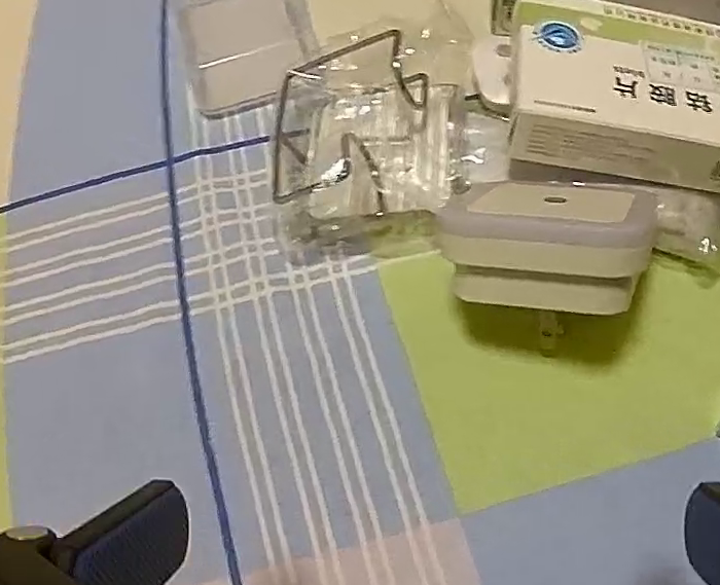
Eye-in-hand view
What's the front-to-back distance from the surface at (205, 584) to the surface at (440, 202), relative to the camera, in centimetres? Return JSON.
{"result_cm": 5.5}

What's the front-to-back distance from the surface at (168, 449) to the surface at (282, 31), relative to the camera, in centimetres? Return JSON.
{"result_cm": 9.7}

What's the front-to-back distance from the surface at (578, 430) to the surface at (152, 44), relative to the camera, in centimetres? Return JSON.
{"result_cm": 10.8}

